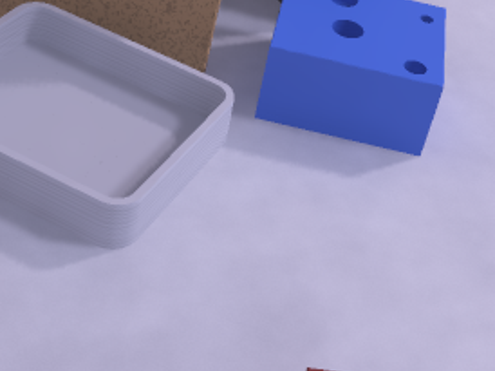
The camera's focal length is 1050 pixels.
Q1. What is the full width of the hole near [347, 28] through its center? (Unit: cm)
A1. 1.7

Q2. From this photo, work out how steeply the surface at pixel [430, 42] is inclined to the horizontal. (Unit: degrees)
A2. 0

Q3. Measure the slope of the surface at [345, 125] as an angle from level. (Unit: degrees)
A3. 90

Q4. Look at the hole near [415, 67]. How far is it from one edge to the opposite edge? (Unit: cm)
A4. 1.2

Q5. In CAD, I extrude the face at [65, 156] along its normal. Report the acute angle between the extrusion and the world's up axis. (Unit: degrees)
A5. 0

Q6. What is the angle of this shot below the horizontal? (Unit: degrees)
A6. 42

